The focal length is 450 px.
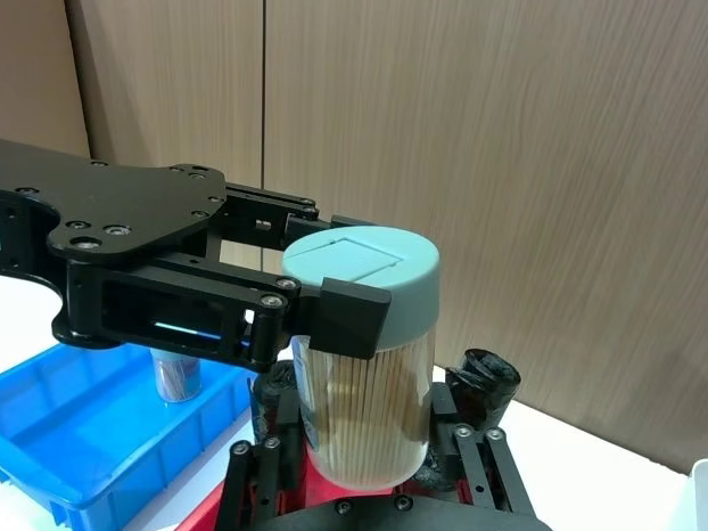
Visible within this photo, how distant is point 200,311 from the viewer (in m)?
0.10

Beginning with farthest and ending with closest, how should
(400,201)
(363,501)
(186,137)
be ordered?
(186,137), (400,201), (363,501)

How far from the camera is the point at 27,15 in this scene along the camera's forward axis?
680 mm

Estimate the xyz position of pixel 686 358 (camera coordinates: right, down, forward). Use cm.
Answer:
(33.1, 9.2, 44.2)

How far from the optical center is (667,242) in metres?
0.42

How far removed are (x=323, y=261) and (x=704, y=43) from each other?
41.0cm

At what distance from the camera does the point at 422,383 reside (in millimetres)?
136

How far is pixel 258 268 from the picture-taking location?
721 mm

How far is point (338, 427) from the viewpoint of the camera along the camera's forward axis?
13.4 cm

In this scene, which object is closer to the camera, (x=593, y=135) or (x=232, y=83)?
(x=593, y=135)

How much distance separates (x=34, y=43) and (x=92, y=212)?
804mm

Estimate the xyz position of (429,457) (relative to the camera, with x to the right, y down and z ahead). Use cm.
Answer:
(4.2, 10.5, 24.6)

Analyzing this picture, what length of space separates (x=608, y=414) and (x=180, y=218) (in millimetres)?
539

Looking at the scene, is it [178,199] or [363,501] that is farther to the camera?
[178,199]

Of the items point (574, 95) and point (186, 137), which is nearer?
point (574, 95)

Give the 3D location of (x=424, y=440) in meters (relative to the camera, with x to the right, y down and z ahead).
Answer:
(0.023, 0.057, 0.147)

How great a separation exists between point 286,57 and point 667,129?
1.386 feet

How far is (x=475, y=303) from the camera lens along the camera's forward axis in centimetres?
54.4

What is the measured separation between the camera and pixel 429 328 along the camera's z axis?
0.417ft

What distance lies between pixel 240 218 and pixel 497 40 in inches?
14.82

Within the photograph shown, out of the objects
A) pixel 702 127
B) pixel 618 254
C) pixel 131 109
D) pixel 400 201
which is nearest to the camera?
pixel 702 127

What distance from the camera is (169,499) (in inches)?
15.49

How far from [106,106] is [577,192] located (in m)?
0.76
